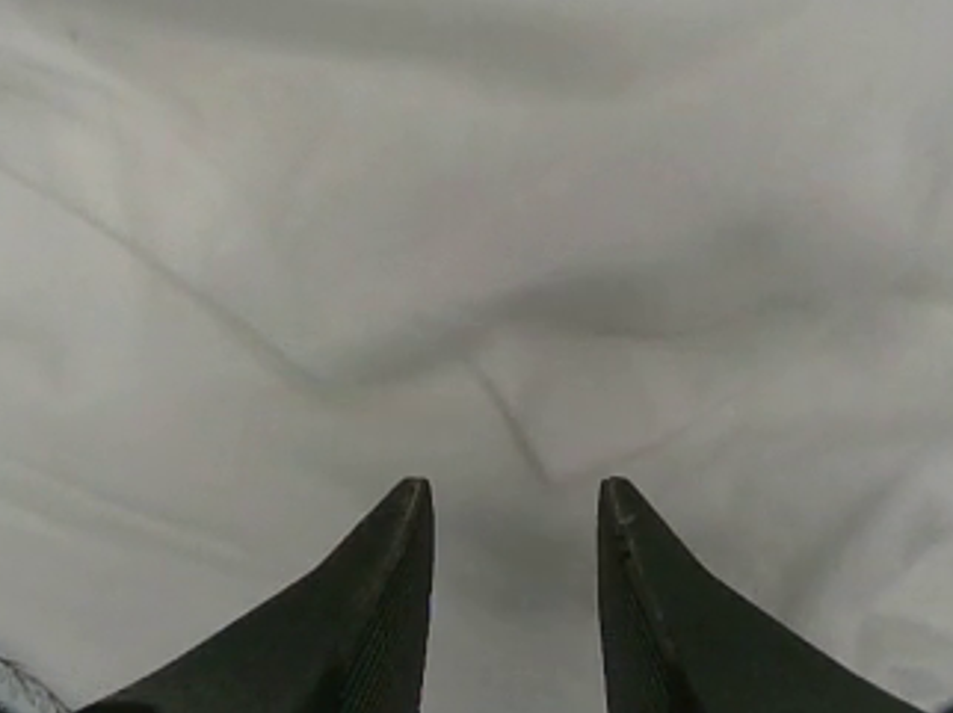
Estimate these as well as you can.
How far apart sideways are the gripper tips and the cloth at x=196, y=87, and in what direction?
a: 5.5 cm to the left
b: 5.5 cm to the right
a: 5.5 cm to the left
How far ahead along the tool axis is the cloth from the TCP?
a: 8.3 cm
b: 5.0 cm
a: 8.3 cm
